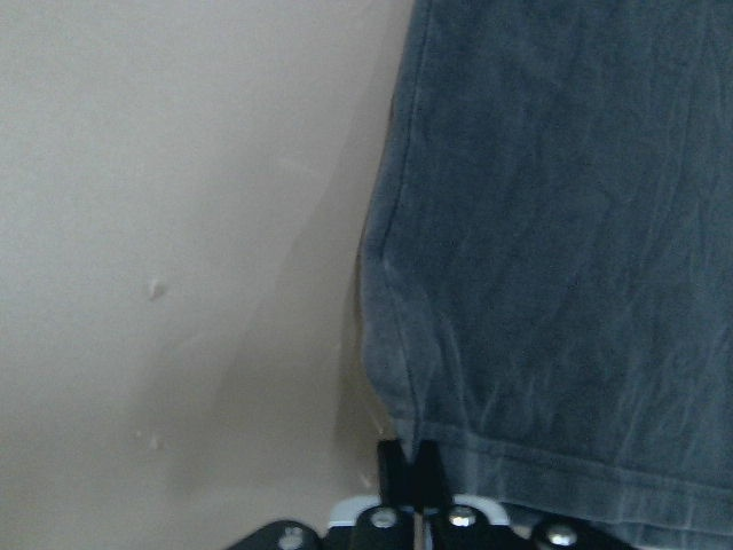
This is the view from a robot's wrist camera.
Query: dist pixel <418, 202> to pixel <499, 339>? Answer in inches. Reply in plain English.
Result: Around 2.5 inches.
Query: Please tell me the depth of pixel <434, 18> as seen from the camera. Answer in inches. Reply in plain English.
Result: 8.0 inches.
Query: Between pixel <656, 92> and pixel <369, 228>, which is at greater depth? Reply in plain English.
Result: The more distant is pixel <656, 92>.
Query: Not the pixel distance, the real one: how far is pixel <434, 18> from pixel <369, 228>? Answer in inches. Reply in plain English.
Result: Just about 3.4 inches.
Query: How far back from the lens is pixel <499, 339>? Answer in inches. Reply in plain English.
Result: I'd say 8.3 inches.
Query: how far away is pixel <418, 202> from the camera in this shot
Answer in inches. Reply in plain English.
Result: Around 7.9 inches.
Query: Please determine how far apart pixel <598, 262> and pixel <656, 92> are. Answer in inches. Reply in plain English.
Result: Approximately 3.6 inches.
